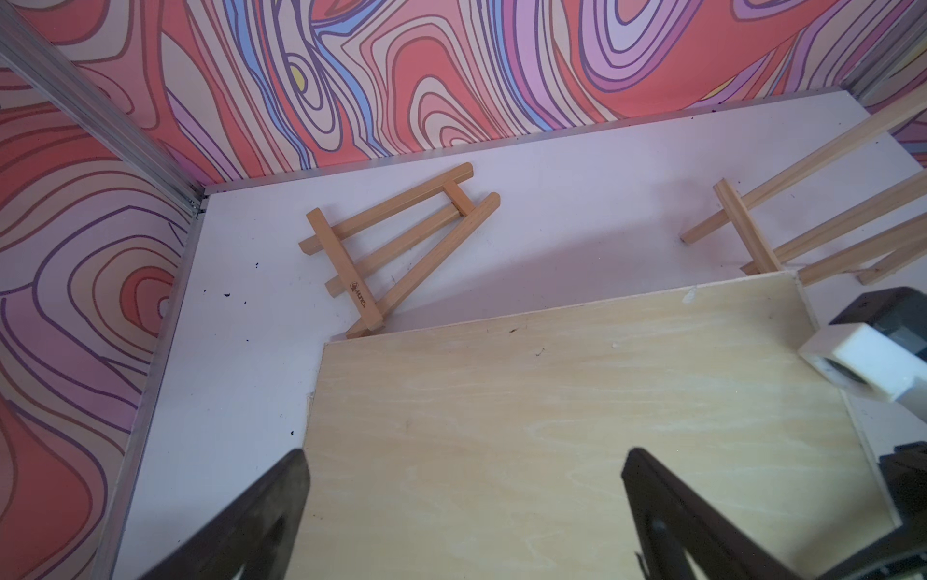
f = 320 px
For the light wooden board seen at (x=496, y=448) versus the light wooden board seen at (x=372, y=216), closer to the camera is the light wooden board seen at (x=496, y=448).
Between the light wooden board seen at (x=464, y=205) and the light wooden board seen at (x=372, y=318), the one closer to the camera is the light wooden board seen at (x=372, y=318).
